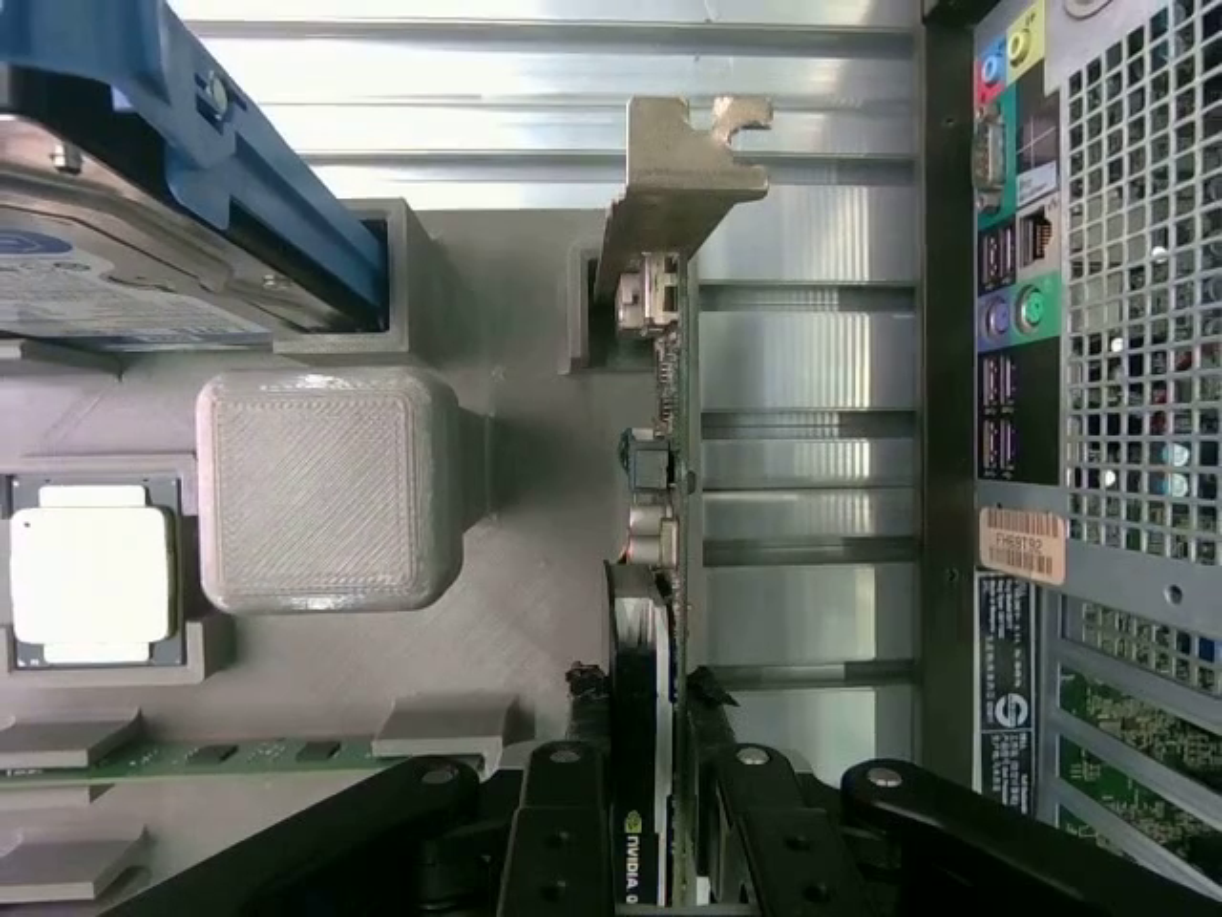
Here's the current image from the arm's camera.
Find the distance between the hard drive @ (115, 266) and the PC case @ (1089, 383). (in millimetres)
202 millimetres

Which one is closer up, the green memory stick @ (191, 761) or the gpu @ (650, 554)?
The gpu

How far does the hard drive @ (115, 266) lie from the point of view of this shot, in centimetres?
12.3 centimetres

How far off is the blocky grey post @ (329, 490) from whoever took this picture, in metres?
0.085 metres

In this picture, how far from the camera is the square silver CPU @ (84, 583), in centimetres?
20.6 centimetres

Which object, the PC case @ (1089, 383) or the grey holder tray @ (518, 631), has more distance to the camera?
The grey holder tray

